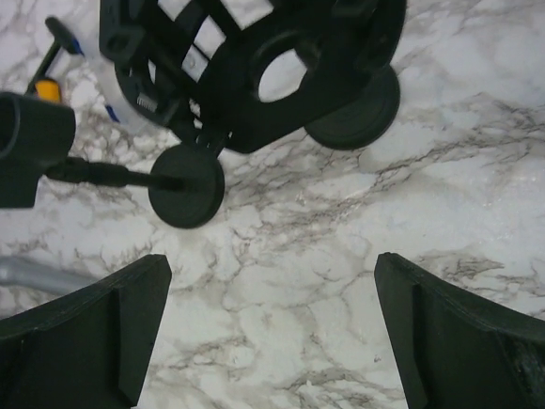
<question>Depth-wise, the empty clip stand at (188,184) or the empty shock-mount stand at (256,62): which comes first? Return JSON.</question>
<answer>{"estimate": "empty shock-mount stand"}</answer>
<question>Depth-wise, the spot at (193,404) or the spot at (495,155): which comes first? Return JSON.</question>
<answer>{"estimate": "spot at (495,155)"}</answer>
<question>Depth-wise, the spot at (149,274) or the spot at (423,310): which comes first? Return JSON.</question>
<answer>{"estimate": "spot at (423,310)"}</answer>
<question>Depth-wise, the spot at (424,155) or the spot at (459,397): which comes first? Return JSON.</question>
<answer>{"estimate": "spot at (459,397)"}</answer>
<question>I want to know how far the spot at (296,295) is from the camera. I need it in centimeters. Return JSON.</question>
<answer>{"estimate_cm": 41}</answer>
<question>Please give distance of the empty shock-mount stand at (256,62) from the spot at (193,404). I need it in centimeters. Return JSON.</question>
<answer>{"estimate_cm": 45}</answer>
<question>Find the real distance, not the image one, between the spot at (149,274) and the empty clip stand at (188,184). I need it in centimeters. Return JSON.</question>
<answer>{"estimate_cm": 34}</answer>
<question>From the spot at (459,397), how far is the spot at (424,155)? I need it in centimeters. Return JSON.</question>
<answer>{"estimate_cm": 32}</answer>
